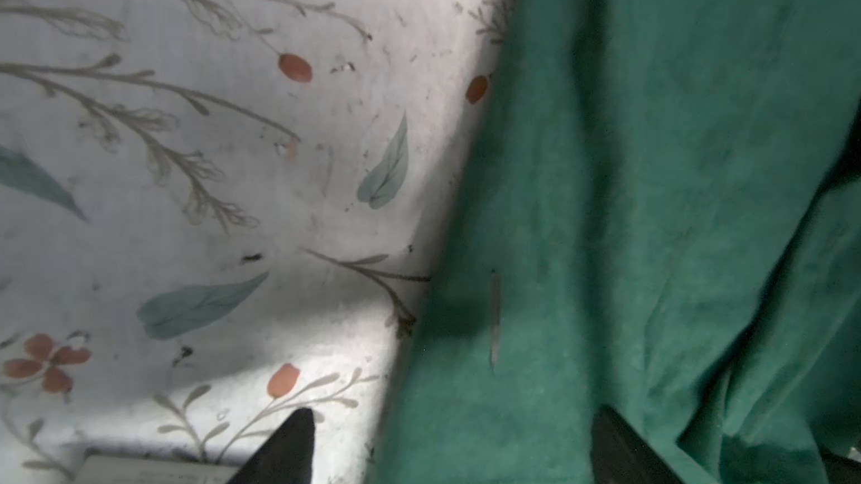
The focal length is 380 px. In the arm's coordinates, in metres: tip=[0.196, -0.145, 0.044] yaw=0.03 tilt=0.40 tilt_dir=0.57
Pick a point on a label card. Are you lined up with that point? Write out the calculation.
Label card: pixel (142, 482)
Where the gripper would land: (420, 370)
Gap right in the picture ≈ -0.078 m
Gap up in the picture ≈ -0.020 m
Picture right, in the arm's axes = (cos(yaw), sin(yaw)) = (cos(0.03), sin(0.03)) = (1.000, 0.030)
Picture up, in the arm's axes = (-sin(yaw), cos(yaw)) = (-0.030, 1.000)
Move = gap right × picture right + gap up × picture up = -0.078 × (1.000, 0.030) + (-0.020) × (-0.030, 1.000) = (-0.077, -0.022) m
Goal = tip + move = (0.196, -0.145) + (-0.077, -0.022) = (0.119, -0.167) m
Length of the move = √((-0.077)² + (-0.022)²) = 0.080 m
Lined up (within 0.02 m)? 0.080 ≥ 0.02, so no
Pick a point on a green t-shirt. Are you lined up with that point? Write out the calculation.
Green t-shirt: pixel (669, 170)
Where the gripper would land: (420, 370)
Gap right in the picture ≈ 0.088 m
Gap up in the picture ≈ 0.054 m
Picture right, in the arm's axes = (cos(yaw), sin(yaw)) = (cos(0.03), sin(0.03)) = (1.000, 0.030)
Picture up, in the arm's axes = (-sin(yaw), cos(yaw)) = (-0.030, 1.000)
Move = gap right × picture right + gap up × picture up = 0.088 × (1.000, 0.030) + 0.054 × (-0.030, 1.000) = (0.086, 0.057) m
Goal = tip + move = (0.196, -0.145) + (0.086, 0.057) = (0.282, -0.088) m
Length of the move = √(0.086² + 0.057²) = 0.103 m
Lined up (within 0.02 m)? 0.103 ≥ 0.02, so no
